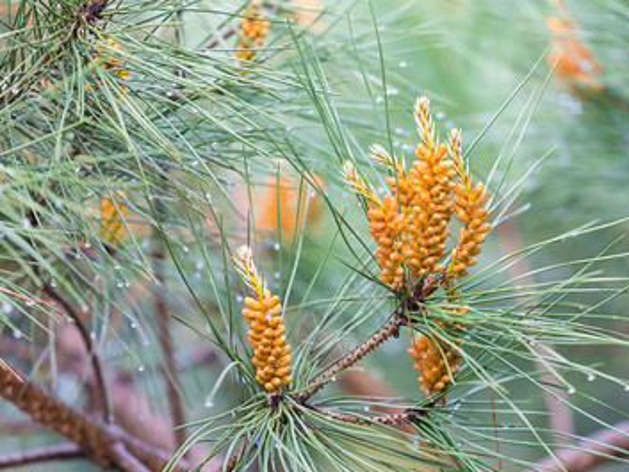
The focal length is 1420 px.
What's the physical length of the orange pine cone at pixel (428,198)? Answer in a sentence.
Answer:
Tip to tip, the orange pine cone at pixel (428,198) measures about 2.4 inches.
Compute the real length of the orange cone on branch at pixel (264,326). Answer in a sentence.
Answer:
End to end, the orange cone on branch at pixel (264,326) spans about 2.1 inches.
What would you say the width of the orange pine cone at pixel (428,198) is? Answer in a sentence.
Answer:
The physical width of the orange pine cone at pixel (428,198) comes out to 0.6 inches.
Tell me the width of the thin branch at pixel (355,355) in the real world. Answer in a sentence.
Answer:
Edge to edge, the thin branch at pixel (355,355) spans 0.2 inches.
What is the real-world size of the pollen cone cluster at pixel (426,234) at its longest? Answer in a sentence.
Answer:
End to end, the pollen cone cluster at pixel (426,234) spans about 4.1 inches.
